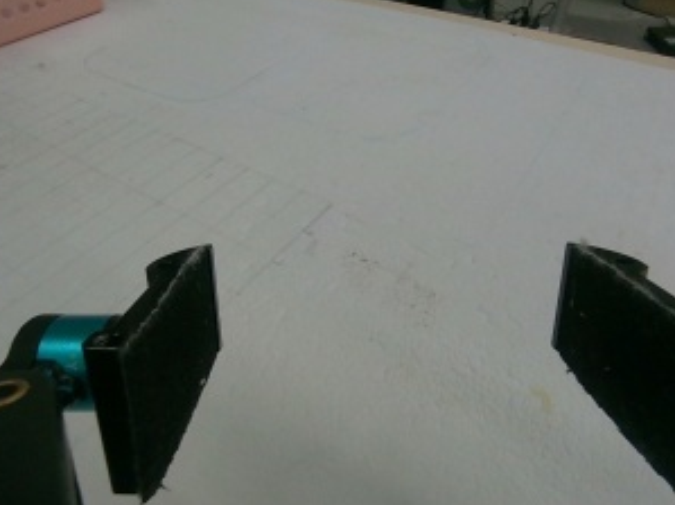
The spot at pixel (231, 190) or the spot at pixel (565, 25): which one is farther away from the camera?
the spot at pixel (565, 25)
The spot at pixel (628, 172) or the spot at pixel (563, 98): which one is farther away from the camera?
the spot at pixel (563, 98)
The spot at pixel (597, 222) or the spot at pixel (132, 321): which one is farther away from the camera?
the spot at pixel (597, 222)
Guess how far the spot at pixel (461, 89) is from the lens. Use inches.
approx. 13.3 inches
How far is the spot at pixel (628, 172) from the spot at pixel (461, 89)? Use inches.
approx. 4.8 inches
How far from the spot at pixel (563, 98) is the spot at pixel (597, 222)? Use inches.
approx. 4.9 inches
